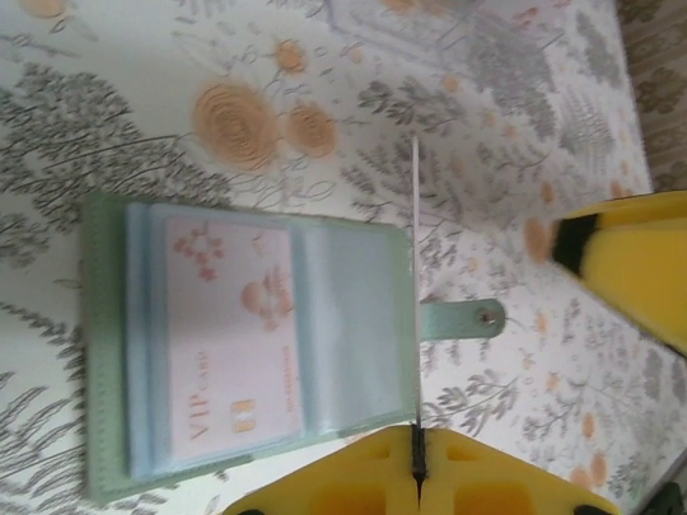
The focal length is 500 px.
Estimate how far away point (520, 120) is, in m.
0.42
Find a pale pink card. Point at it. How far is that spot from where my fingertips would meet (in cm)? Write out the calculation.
Where the fingertips would meet: at (418, 453), depth: about 9.4 cm
Pale pink card: at (230, 303), depth: about 20.4 cm
Forward = object depth - fingertip depth = 20.4 - 9.4 = 11.0 cm
Right of the fingertips: about -7.5 cm
Down from the fingertips: about -2.1 cm
Total distance = sqrt(forward^2 + right^2 + down^2) = sqrt(11.0^2 + (-7.5)^2 + (-2.1)^2) = 13.5 cm
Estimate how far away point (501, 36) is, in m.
0.42
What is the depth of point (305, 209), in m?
0.24
